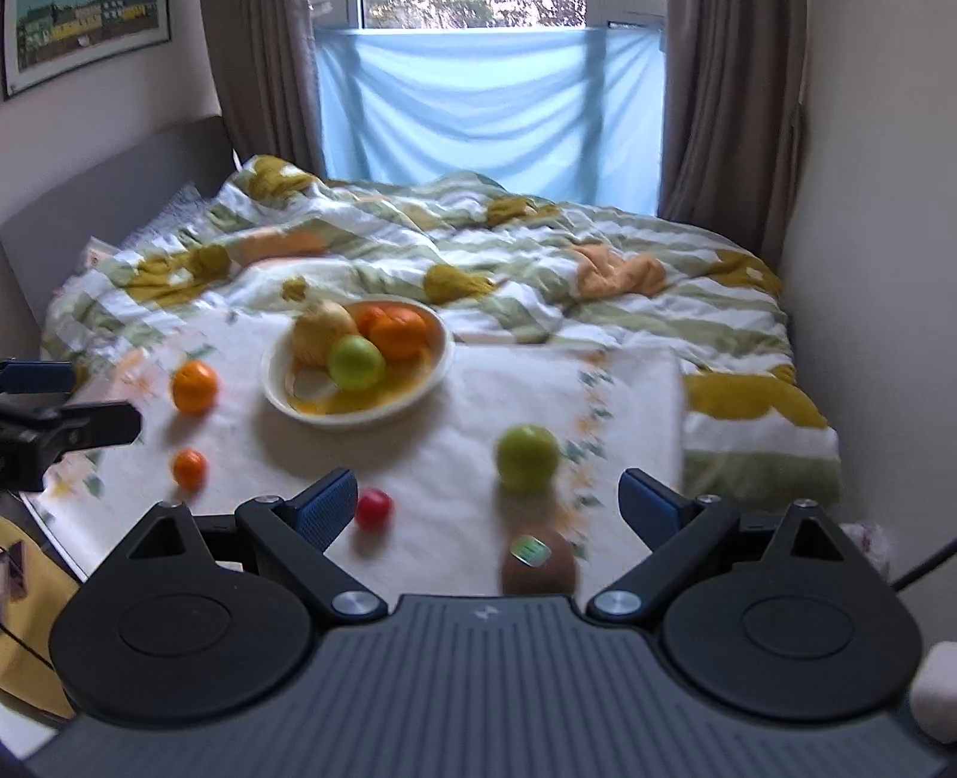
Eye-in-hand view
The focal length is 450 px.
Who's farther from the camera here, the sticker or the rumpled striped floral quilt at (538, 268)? rumpled striped floral quilt
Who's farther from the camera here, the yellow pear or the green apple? yellow pear
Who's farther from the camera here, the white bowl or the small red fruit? white bowl
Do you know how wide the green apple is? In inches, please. 1.9
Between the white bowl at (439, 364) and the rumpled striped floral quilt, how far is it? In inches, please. 20.6
